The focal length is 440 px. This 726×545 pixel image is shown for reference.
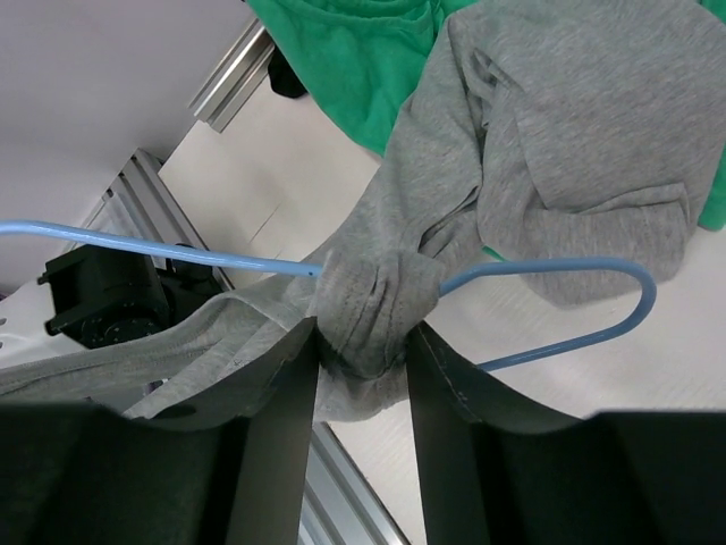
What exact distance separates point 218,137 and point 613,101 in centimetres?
43.4

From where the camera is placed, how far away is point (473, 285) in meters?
0.34

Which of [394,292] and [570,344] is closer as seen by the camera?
[394,292]

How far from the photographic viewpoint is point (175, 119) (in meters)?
0.61

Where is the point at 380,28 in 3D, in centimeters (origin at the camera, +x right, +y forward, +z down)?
(1.2, 31.8, -18.1)

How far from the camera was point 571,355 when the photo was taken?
29.1cm

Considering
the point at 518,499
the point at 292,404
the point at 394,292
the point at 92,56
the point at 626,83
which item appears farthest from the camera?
the point at 92,56

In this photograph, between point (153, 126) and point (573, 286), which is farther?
point (153, 126)

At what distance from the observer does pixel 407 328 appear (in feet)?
0.45

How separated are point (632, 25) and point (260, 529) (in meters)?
0.30

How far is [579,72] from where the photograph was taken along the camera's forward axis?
244mm

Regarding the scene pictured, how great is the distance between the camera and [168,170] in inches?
22.34

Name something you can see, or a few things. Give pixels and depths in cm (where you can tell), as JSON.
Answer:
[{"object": "hanger", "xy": [545, 266]}, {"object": "grey strap", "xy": [368, 301], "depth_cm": 13.0}]

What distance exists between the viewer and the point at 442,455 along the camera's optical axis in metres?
0.08

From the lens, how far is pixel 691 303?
0.27 meters

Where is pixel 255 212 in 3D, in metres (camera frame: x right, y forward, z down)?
(-0.115, 0.468, -0.069)

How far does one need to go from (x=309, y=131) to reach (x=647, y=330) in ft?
1.16

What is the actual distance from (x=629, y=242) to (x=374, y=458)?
23.2 cm
